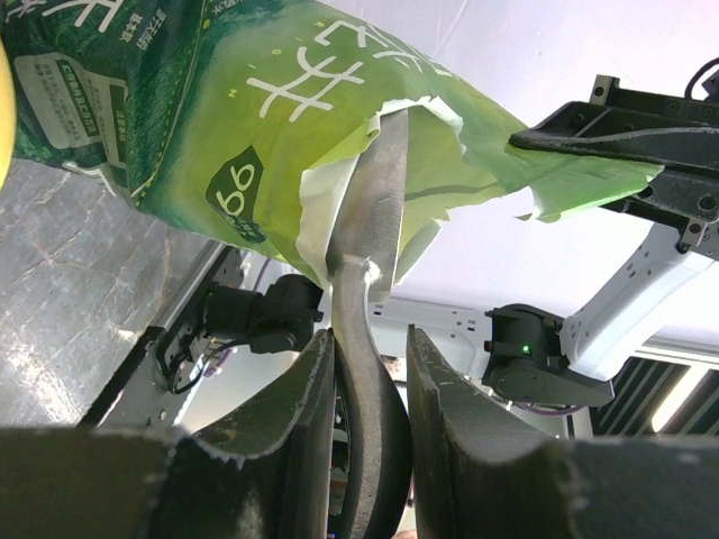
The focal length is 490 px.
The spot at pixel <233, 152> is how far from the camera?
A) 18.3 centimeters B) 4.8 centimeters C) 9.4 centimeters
A
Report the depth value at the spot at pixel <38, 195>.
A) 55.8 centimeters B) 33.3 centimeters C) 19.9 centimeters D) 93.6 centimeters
B
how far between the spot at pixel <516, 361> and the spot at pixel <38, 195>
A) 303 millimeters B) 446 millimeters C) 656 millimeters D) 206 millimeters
B
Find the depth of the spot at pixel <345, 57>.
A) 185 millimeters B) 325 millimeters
A
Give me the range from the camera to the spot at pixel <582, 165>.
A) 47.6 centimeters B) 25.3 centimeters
B
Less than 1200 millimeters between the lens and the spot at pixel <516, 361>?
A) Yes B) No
A
